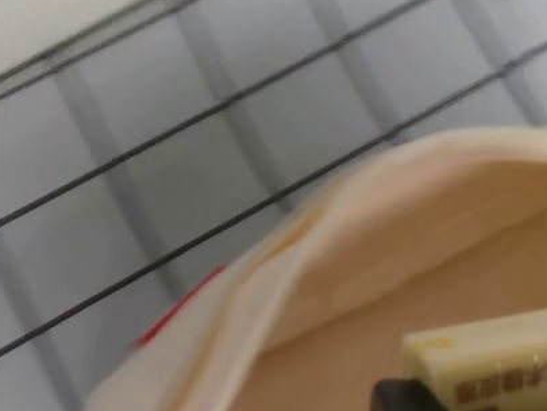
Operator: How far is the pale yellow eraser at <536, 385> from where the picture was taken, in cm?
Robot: 11.2 centimetres
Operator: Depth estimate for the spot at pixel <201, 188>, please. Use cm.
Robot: 30.6 centimetres
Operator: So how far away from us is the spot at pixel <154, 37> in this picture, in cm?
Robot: 31.8 centimetres
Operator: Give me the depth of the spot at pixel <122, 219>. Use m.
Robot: 0.300 metres
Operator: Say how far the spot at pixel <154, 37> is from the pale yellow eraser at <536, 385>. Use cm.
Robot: 23.9 centimetres
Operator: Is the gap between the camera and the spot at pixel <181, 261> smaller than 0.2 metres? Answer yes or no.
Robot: No
